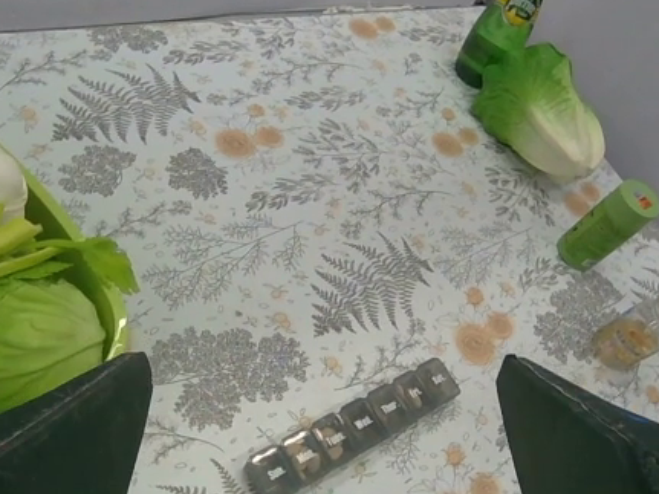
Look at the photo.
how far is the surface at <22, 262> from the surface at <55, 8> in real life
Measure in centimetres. Close to 37.4 centimetres.
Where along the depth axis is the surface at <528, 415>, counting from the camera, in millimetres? I'd estimate 128 millimetres.
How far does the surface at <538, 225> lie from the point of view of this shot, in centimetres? About 70.6 centimetres from the camera.
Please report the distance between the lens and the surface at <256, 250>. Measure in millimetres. About 560 millimetres from the camera.
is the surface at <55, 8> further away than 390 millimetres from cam yes
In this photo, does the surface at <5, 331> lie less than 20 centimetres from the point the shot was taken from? no
